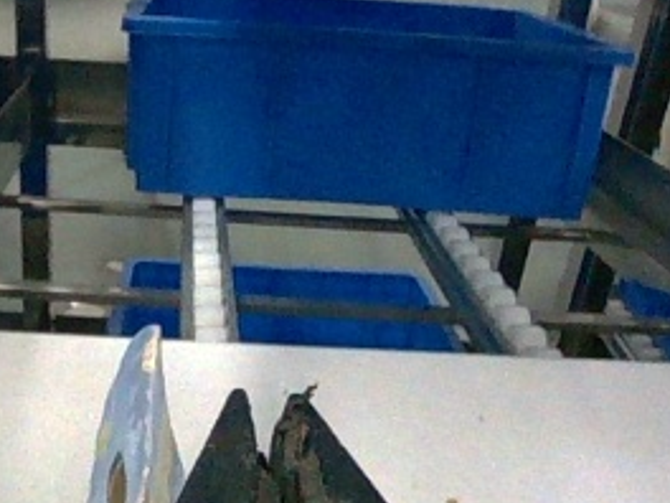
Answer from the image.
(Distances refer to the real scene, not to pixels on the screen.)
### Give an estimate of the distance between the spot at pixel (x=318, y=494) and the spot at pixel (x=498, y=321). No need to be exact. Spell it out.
Seven hundred ten millimetres

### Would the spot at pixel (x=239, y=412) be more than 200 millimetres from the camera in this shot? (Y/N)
N

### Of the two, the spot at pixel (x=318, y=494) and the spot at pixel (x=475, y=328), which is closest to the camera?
The spot at pixel (x=318, y=494)

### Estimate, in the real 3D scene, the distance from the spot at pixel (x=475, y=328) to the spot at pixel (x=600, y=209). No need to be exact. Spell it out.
Three hundred twenty-six millimetres

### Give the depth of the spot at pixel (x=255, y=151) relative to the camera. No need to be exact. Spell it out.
Nine hundred thirty-four millimetres

